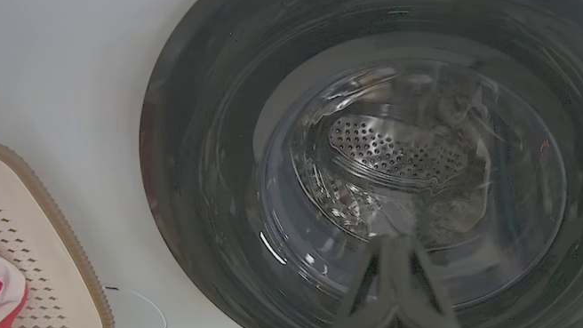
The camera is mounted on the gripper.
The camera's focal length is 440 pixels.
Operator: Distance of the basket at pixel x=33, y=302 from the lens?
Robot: 52.2 cm.
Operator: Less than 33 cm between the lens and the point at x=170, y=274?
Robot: No.
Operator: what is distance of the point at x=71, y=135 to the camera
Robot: That's 48.3 cm.
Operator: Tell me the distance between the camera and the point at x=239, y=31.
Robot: Maybe 36.1 cm.
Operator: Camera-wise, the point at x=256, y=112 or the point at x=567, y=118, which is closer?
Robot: The point at x=567, y=118 is nearer.
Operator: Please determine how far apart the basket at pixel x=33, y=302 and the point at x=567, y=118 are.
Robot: They're about 57.1 cm apart.
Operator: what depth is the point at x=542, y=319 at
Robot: Close to 40.4 cm.
